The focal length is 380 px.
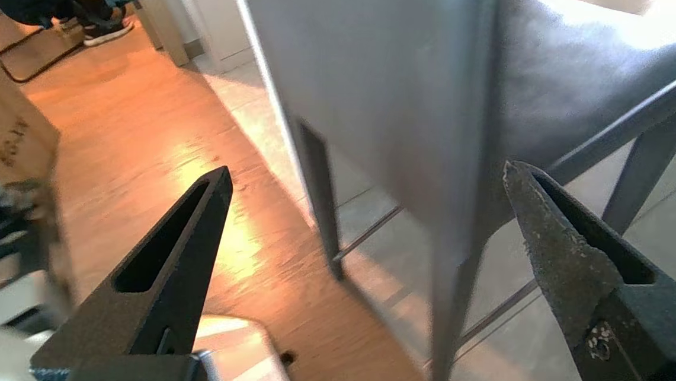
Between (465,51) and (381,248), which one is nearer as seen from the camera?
(465,51)

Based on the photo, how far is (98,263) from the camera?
1.104m

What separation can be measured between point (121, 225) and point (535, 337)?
45.84 inches

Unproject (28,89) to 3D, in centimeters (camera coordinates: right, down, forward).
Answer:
(-159.4, -52.1, 198.0)

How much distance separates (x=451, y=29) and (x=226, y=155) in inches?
47.49

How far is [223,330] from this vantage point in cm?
90.1

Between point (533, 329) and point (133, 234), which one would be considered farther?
point (133, 234)

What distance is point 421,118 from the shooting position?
0.901 ft

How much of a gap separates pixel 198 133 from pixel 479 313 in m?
1.140

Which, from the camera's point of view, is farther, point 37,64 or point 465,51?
point 37,64

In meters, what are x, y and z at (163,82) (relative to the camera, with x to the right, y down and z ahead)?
(-0.796, -0.493, 1.764)

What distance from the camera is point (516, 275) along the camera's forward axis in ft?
2.876

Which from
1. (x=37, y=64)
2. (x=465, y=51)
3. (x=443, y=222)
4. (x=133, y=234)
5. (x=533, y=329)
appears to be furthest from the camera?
(x=37, y=64)

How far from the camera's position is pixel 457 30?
0.203 meters

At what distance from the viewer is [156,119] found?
61.46 inches

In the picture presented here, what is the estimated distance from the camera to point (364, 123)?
362 mm

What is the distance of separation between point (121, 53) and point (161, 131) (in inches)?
35.54

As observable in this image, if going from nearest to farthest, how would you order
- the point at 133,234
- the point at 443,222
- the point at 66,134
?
the point at 443,222 → the point at 133,234 → the point at 66,134

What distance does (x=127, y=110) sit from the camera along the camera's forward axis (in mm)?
1650

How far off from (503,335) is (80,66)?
2324mm

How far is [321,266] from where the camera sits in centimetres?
97.5

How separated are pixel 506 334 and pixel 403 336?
0.695 feet

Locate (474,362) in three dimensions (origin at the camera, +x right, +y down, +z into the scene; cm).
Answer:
(27.6, 34.6, 76.8)
